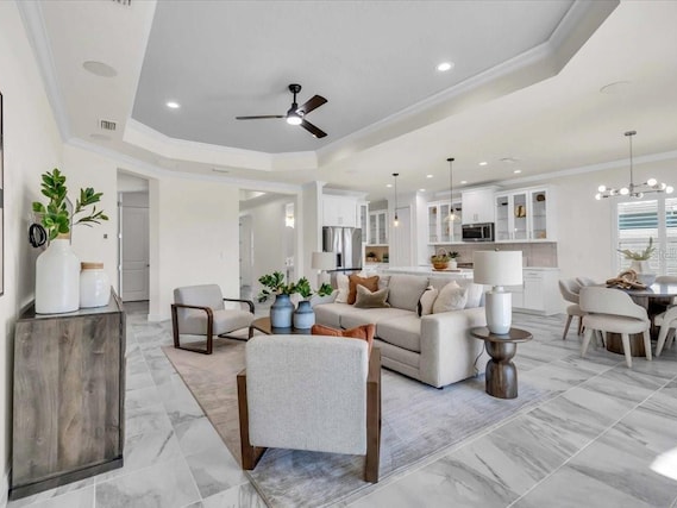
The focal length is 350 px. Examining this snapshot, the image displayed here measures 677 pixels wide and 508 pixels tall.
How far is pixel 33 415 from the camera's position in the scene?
1821mm

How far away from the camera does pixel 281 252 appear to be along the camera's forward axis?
8.84 meters

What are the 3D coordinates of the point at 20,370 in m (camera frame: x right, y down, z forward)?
(-1.65, 0.61, 1.79)

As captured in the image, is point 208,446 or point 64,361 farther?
point 208,446

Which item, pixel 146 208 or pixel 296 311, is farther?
pixel 146 208

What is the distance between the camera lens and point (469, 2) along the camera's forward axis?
2404mm

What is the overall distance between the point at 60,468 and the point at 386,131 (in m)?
4.37

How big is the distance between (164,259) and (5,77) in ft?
14.7

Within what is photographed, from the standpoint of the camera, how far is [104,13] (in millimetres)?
2063

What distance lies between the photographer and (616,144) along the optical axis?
16.6 feet

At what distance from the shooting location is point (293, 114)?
3.46 metres

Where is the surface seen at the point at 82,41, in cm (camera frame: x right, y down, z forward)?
(-172, -143, 232)

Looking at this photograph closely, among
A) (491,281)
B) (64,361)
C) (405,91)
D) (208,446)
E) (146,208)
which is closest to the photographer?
(64,361)

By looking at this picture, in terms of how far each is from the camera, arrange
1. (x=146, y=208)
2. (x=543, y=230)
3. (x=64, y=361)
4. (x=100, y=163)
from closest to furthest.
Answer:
(x=64, y=361), (x=100, y=163), (x=543, y=230), (x=146, y=208)

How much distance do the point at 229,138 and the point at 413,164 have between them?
296 centimetres

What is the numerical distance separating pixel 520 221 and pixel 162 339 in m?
6.81

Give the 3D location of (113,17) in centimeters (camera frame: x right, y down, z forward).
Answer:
(-136, -143, 210)

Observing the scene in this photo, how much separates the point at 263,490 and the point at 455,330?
6.73 feet

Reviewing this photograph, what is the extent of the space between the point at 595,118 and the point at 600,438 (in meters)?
3.40

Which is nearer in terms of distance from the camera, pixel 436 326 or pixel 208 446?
pixel 208 446

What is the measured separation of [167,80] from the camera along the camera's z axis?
11.2 feet

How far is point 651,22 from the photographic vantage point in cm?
230

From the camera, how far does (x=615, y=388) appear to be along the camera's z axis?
3189 mm
